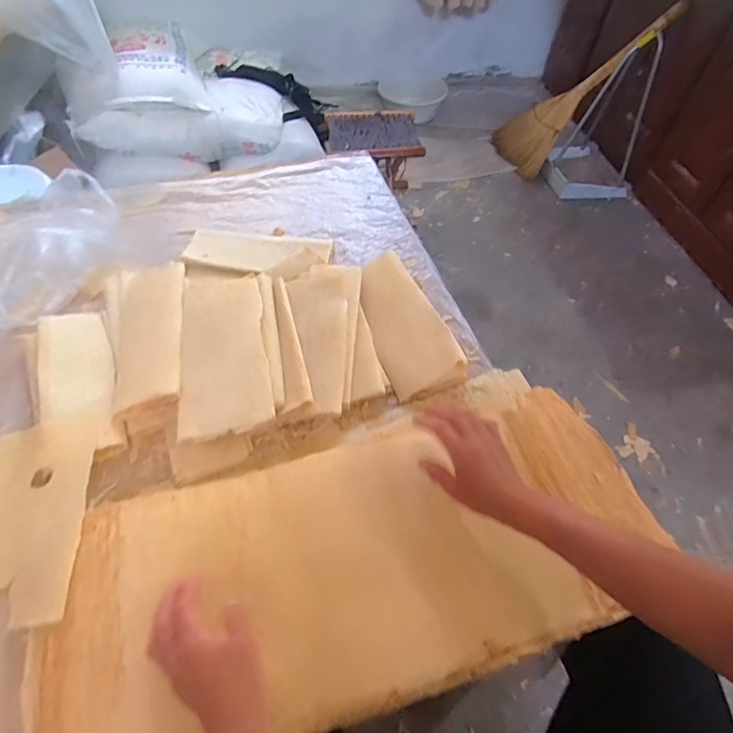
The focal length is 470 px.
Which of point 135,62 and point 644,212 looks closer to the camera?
point 135,62

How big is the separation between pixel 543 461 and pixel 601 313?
1.141 meters

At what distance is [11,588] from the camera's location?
0.552 m

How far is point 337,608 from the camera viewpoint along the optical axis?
0.519 m

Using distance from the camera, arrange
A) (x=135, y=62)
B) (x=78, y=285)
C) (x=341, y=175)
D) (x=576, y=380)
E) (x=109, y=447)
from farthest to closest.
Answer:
(x=135, y=62), (x=576, y=380), (x=341, y=175), (x=78, y=285), (x=109, y=447)

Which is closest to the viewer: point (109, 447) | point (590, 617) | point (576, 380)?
point (590, 617)

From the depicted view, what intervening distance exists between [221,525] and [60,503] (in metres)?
0.213

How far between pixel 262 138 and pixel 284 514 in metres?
1.587

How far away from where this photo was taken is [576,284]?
5.422 feet

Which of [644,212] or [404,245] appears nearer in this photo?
[404,245]

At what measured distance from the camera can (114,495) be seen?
631 mm

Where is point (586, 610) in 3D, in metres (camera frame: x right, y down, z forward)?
(0.246, 0.273, 0.520)

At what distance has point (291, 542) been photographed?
552mm

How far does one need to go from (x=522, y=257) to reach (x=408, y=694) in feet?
5.063

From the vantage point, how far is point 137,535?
0.559 meters

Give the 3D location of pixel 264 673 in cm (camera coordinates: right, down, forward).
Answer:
(-9.7, 29.2, 44.3)

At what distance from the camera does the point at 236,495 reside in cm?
58.4

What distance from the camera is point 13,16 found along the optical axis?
1.367m

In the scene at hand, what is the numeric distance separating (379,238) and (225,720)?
81.0cm

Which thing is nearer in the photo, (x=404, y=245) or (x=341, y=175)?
(x=404, y=245)

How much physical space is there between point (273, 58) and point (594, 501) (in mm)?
2405

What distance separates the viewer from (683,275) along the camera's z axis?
161.9 cm

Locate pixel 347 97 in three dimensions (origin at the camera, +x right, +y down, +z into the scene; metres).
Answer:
(-0.090, -1.293, 2.235)
